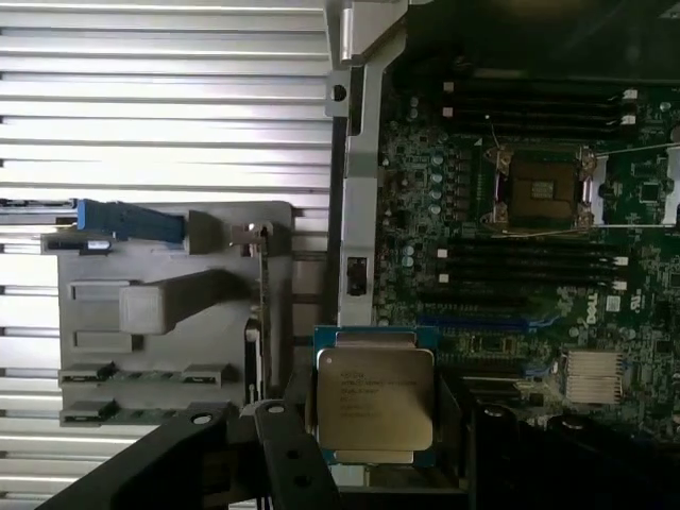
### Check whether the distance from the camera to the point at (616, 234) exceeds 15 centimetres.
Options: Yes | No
Yes

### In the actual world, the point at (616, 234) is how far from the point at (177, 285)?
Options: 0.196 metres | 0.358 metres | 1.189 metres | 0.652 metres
0.358 metres

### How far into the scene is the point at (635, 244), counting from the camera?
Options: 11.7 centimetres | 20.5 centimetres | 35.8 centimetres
35.8 centimetres

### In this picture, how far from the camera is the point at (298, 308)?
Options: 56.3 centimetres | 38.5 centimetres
38.5 centimetres

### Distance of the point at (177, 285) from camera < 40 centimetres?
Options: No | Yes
Yes

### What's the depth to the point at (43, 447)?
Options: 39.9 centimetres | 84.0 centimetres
39.9 centimetres

